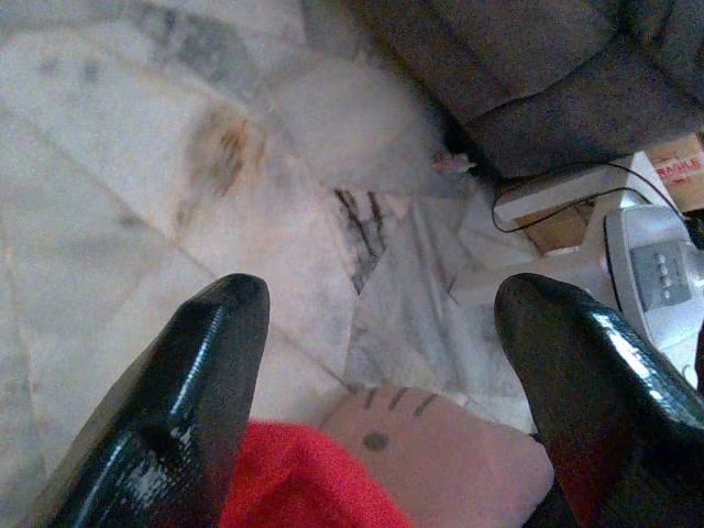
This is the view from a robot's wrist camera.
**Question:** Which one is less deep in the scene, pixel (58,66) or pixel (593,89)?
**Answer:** pixel (58,66)

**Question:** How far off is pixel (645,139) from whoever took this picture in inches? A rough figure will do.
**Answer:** about 32 inches

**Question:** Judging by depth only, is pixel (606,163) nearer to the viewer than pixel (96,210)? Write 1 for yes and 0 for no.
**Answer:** 0

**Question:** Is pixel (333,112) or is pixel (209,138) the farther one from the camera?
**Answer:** pixel (333,112)

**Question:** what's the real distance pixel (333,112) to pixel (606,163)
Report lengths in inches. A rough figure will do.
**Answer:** about 22 inches

